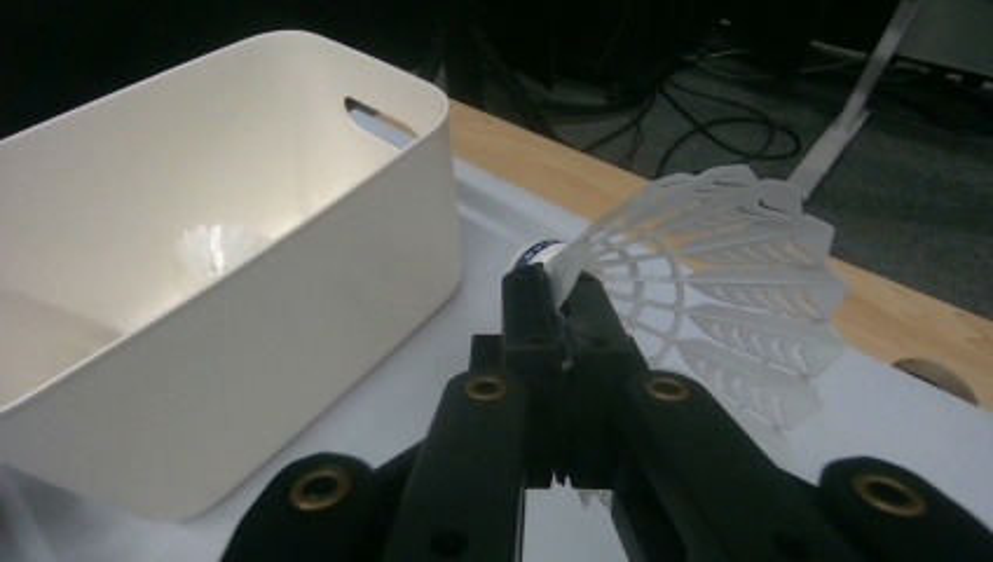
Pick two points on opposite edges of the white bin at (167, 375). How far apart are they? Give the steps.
True size: about 27.2 cm
Edges: (230, 48), (230, 488)
Size in the image = 488 - 48 = 440 px
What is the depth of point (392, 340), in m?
0.330
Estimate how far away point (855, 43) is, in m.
1.662
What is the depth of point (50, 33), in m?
0.933
